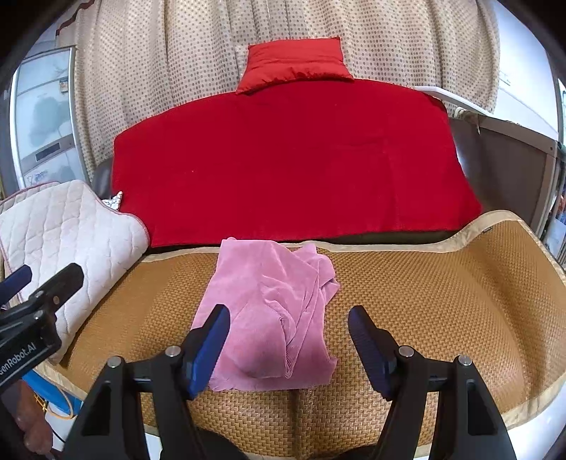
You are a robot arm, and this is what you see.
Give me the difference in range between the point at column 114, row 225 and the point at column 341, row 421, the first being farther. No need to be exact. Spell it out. Thirty-four centimetres.
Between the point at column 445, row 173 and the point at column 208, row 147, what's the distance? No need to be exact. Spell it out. Seventy-eight centimetres.
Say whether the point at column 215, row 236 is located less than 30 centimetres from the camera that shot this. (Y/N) N.
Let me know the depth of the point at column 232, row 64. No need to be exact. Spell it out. Sixty-six centimetres.
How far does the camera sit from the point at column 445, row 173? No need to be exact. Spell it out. Fifty-four centimetres.
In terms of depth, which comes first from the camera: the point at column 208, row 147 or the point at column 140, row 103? The point at column 208, row 147.
